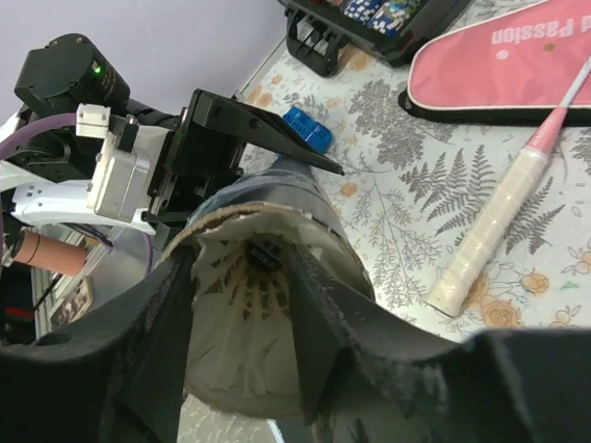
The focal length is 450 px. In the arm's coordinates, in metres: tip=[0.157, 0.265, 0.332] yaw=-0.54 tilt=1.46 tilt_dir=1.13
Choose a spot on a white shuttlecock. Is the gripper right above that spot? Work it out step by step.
White shuttlecock: pixel (235, 334)
Where the gripper would land: (241, 253)
Error right in the image ≈ -0.011 m
Error up in the image ≈ -0.023 m
Image right, in the arm's axes = (cos(yaw), sin(yaw)) = (cos(-0.54), sin(-0.54)) = (0.858, -0.514)
Image up, in the arm's axes = (-sin(yaw), cos(yaw)) = (0.514, 0.858)
Move = error right * image right + error up * image up = -0.011 * (0.858, -0.514) + (-0.023) * (0.514, 0.858) = (-0.021, -0.014) m
Target = tip + move = (0.157, 0.265) + (-0.021, -0.014) = (0.136, 0.251) m
Distance to move = sqrt((-0.021)^2 + (-0.014)^2) = 0.025 m
Lined up (within 0.02 m)? 0.025 >= 0.02, so no
